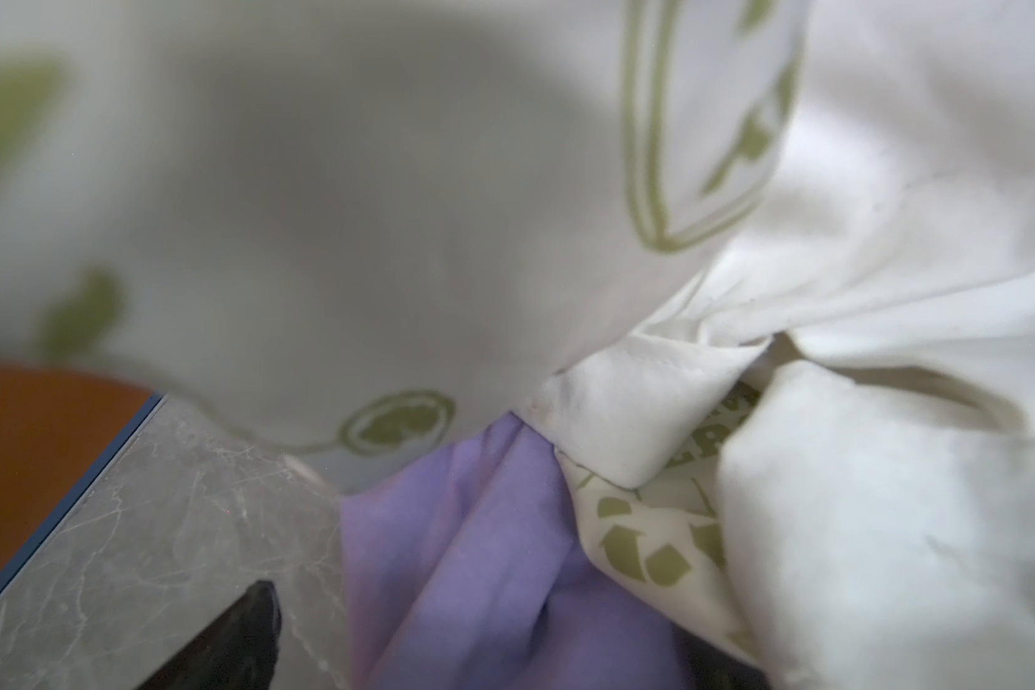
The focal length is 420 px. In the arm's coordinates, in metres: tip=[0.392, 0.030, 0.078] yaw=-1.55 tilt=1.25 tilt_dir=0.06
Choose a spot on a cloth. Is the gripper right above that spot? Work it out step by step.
Cloth: pixel (506, 648)
Going straight down, the gripper lands at: (491, 634)
Offset right in the image ≈ 0.003 m
Offset up in the image ≈ -0.002 m
Image right, in the arm's axes = (cos(yaw), sin(yaw)) = (cos(-1.55), sin(-1.55)) = (0.021, -1.000)
Image up, in the arm's axes = (-sin(yaw), cos(yaw)) = (1.000, 0.021)
Move = offset right × image right + offset up × image up = 0.003 × (0.021, -1.000) + (-0.002) × (1.000, 0.021) = (-0.002, -0.003) m
New position = tip + move = (0.392, 0.030) + (-0.002, -0.003) = (0.390, 0.027) m
Distance to move = √((-0.002)² + (-0.003)²) = 0.004 m
Lined up (within 0.02 m)? 0.004 < 0.02, so yes
